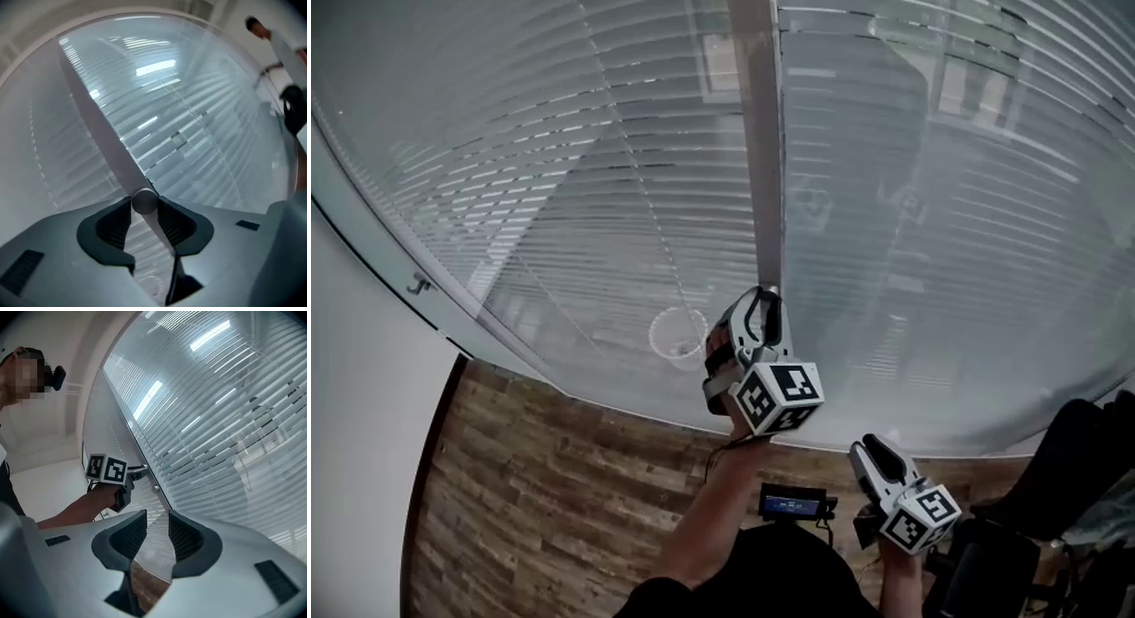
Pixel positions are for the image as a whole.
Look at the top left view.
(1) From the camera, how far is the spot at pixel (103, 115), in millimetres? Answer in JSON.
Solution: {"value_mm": 103}
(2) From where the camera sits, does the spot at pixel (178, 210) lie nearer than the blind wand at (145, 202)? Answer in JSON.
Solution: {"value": true}
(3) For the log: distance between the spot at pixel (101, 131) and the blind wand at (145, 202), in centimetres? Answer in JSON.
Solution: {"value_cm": 9.9}
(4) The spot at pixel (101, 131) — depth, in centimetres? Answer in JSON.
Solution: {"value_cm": 10.1}
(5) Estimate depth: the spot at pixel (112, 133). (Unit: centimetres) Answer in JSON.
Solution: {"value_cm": 10.3}
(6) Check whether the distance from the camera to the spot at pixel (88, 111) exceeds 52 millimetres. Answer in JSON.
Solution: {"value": true}
